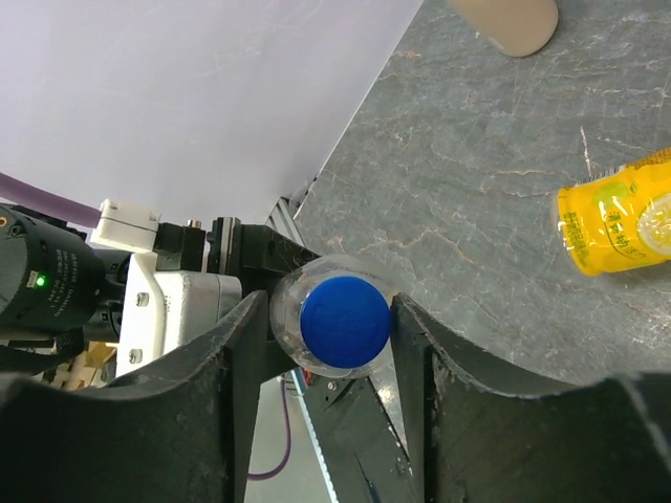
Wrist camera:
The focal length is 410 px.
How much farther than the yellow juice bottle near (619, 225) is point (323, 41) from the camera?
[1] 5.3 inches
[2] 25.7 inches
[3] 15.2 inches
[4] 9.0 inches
3
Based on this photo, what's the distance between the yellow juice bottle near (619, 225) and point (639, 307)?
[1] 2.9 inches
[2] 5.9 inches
1
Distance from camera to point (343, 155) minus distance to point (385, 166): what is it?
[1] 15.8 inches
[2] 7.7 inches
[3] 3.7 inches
3
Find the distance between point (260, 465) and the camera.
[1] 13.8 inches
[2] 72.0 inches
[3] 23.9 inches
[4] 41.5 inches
3
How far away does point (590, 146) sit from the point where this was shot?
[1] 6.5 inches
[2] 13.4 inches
2
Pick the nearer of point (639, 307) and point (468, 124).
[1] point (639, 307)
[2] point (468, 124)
1
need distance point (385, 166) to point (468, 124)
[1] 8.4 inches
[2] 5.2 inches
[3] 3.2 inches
2
